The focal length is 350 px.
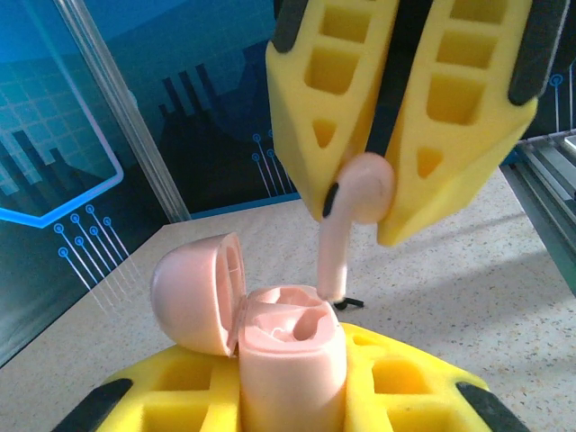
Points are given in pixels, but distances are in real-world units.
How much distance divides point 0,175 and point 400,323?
0.62 metres

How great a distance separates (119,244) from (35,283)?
0.18m

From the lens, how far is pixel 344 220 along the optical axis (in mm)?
72

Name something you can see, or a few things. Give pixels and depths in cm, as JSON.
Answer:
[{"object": "open case", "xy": [292, 361], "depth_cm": 5.5}, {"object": "pale pink earbud", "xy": [346, 224], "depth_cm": 7.3}]

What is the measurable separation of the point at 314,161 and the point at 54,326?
2.146 feet

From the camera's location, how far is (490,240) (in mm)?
390

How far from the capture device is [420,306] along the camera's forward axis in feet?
1.11

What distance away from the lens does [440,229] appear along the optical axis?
0.44 metres

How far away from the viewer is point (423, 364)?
0.07m

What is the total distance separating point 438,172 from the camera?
6.8 centimetres

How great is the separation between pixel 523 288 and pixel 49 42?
0.84 m

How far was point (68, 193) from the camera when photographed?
645 millimetres

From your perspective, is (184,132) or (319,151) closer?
(319,151)

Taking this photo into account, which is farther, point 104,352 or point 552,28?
point 104,352

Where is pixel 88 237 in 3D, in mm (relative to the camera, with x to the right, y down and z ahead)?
(-381, 41, 664)

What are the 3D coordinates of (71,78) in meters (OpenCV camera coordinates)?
(-0.428, -0.271, 0.686)

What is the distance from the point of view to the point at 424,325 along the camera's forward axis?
318 mm

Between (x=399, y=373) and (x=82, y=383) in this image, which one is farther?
(x=82, y=383)
